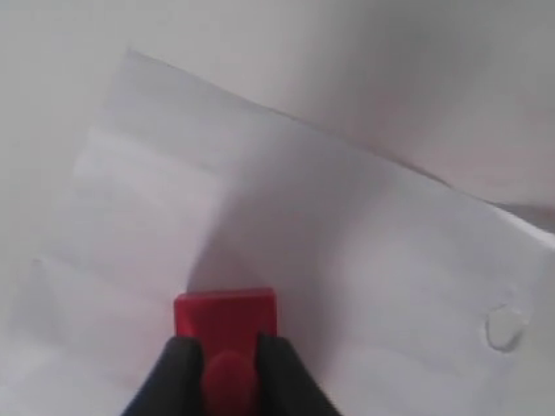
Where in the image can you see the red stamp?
(223, 316)

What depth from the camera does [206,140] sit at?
0.15 m

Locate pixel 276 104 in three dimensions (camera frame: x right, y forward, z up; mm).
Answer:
(0, 155, 25)

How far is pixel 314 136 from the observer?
0.508 ft

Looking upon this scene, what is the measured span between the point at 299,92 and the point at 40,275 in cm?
7.6

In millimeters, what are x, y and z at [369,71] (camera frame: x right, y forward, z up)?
(21, 156, 32)

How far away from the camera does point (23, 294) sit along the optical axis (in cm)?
15.2

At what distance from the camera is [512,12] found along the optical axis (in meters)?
0.16

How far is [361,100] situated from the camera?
6.12 inches

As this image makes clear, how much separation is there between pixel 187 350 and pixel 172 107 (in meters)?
0.07

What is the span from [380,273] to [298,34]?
6.0 cm

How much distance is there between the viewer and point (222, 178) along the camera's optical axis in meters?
0.15

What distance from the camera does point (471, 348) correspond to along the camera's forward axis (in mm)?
154

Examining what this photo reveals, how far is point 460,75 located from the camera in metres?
0.16
